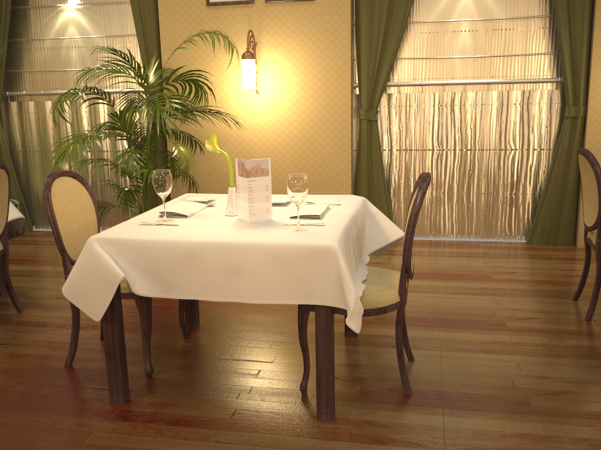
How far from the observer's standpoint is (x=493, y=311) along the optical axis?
3.85m

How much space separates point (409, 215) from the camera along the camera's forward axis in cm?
284

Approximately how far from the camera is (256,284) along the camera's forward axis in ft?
8.19

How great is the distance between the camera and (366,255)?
10.4 feet

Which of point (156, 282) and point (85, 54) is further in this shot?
point (85, 54)

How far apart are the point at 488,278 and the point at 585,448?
7.06 feet

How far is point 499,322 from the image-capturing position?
368 centimetres

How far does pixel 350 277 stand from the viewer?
2421mm

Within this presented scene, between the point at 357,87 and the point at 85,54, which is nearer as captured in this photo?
the point at 357,87

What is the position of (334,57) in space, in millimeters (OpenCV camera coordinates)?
(276, -1382, 5353)

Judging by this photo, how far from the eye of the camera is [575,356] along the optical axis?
126 inches

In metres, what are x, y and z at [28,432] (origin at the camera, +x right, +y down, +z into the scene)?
(-1.09, 0.83, 2.57)

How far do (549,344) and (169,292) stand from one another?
199 centimetres

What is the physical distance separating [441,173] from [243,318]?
253 centimetres

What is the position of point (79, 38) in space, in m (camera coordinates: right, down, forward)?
(-2.03, -1.71, 5.92)

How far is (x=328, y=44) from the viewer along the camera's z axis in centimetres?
534

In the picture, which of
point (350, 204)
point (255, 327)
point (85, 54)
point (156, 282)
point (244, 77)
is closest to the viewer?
point (156, 282)

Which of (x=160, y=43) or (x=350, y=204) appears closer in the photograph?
(x=350, y=204)

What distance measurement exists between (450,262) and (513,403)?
7.33 feet

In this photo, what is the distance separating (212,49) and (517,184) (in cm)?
282

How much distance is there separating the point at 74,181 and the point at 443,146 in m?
3.28

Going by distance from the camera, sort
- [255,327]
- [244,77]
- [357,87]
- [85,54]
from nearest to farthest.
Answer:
1. [255,327]
2. [244,77]
3. [357,87]
4. [85,54]

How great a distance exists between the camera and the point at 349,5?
17.2ft
